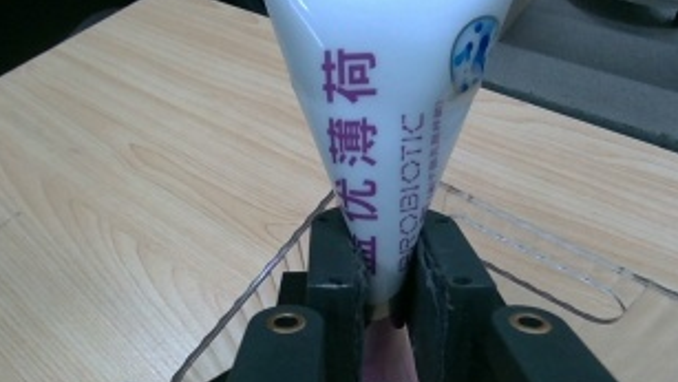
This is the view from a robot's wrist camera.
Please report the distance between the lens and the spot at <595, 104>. 1.256m
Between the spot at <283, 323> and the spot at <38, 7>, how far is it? 1.593m
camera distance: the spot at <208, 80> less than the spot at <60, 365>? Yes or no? No
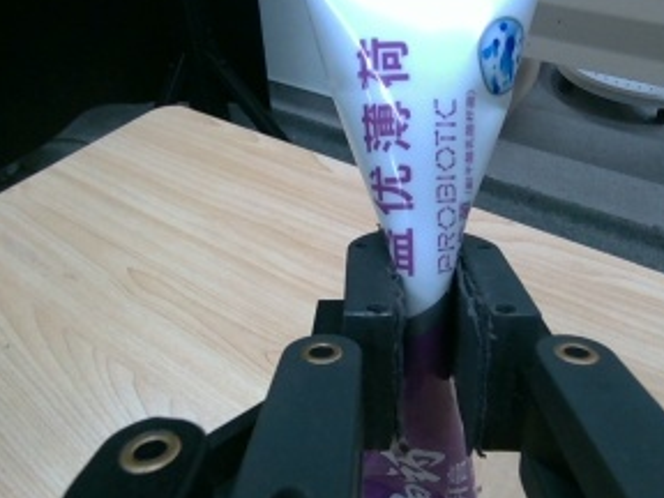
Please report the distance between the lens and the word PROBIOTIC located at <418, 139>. 0.075m
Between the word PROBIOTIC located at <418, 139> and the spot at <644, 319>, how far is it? 0.292m
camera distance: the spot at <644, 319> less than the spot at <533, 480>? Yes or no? No
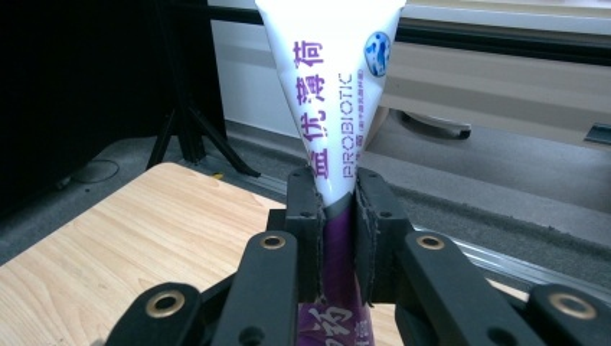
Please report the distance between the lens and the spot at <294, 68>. 0.081m
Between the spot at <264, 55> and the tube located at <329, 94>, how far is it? 1.450m
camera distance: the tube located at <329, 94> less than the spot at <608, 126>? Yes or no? Yes
